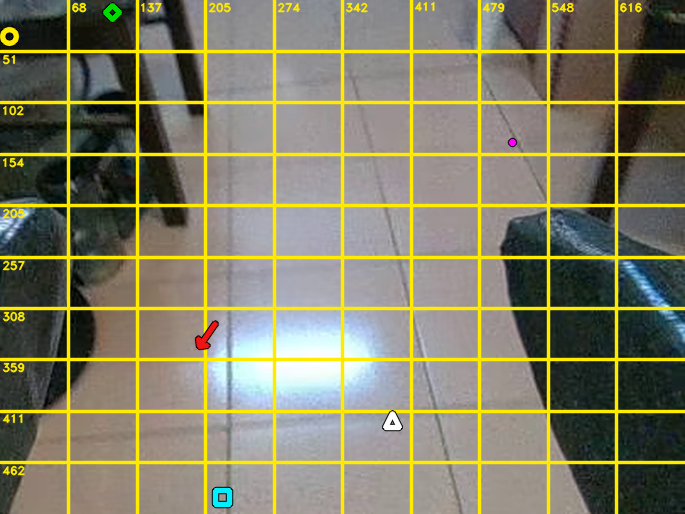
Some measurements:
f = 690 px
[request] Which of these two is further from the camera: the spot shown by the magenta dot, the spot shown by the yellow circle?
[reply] the spot shown by the magenta dot
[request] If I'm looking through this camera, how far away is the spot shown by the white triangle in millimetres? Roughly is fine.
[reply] about 911 mm
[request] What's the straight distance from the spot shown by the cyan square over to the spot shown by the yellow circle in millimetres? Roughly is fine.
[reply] about 675 mm
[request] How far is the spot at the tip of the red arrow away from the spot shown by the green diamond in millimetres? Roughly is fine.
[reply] about 482 mm
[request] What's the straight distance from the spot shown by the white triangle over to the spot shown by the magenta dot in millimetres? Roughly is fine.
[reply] about 603 mm
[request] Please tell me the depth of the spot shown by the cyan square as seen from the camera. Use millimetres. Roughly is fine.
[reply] about 854 mm
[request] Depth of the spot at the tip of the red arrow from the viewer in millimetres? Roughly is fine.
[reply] about 995 mm
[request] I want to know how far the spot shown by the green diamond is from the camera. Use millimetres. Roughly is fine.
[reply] about 868 mm
